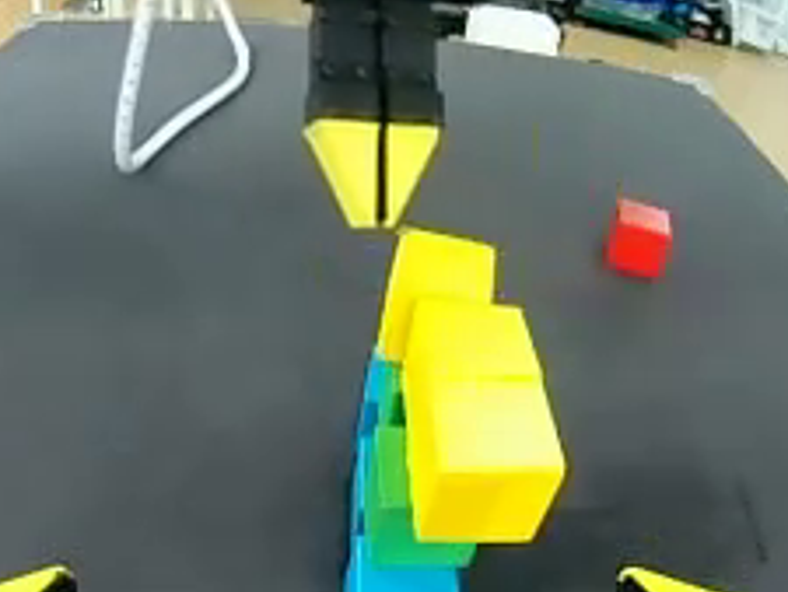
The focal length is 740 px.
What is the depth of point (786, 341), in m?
0.359
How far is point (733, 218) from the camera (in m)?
0.462
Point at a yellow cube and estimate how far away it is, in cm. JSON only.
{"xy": [485, 460], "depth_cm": 16.1}
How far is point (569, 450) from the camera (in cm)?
28.6
